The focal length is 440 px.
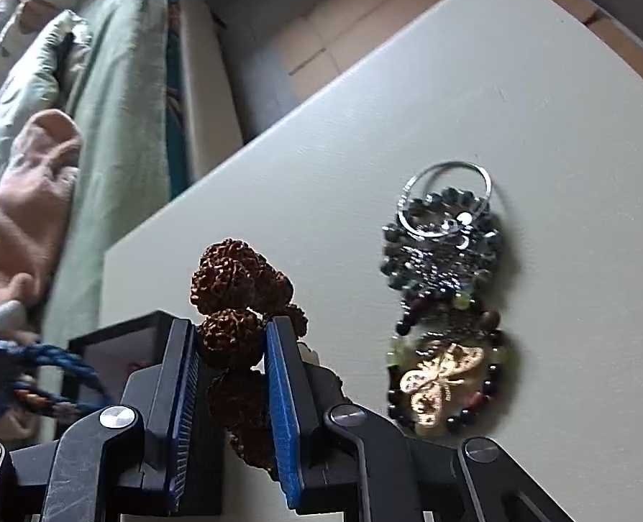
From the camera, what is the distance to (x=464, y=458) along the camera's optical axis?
73 millimetres

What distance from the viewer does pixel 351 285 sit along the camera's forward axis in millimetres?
242

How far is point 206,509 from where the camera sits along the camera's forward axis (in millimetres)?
216

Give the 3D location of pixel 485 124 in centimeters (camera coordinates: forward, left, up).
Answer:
(22.4, -9.2, 7.1)

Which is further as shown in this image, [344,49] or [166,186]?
[344,49]

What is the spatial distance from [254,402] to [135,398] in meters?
0.039

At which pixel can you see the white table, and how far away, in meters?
(581, 301), 0.167 meters

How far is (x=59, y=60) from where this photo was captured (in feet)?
2.518

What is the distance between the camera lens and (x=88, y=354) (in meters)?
0.283

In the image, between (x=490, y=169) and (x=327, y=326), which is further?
(x=327, y=326)

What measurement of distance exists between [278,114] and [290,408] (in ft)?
3.543

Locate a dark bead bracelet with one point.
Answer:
(444, 251)

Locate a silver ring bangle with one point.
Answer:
(444,197)

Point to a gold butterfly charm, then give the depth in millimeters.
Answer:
[441, 373], 192 millimeters

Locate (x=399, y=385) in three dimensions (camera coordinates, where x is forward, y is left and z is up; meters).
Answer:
(0.204, -0.038, -0.058)

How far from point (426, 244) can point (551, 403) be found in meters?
0.097

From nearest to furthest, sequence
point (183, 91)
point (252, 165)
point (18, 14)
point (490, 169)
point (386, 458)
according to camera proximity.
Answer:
point (386, 458) → point (490, 169) → point (252, 165) → point (183, 91) → point (18, 14)

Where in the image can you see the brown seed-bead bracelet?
[232, 301]

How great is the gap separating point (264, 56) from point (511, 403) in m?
1.274

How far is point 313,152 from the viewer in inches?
11.63

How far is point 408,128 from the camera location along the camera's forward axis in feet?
0.837

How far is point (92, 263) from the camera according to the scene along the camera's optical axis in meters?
0.430
